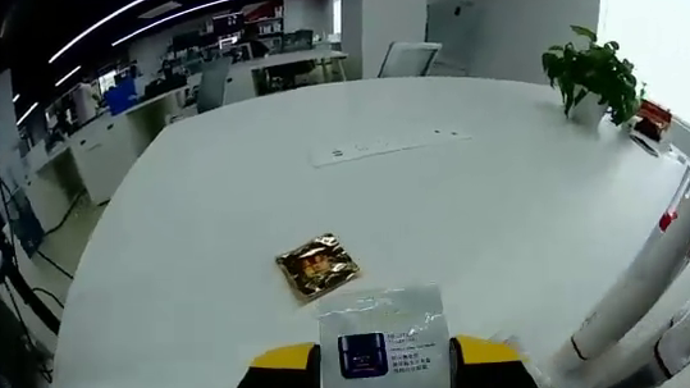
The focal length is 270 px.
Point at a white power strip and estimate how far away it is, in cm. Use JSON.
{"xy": [385, 146], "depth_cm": 44.1}
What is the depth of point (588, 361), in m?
0.14
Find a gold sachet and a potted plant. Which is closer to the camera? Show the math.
Gold sachet: pixel (318, 266), depth ≈ 24.4 cm
Potted plant: pixel (594, 71), depth ≈ 53.7 cm
Depths: 24.4 < 53.7
Closer: gold sachet
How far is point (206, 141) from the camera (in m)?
0.50
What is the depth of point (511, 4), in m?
1.84
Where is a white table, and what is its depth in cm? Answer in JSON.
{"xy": [481, 206], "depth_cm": 31.8}
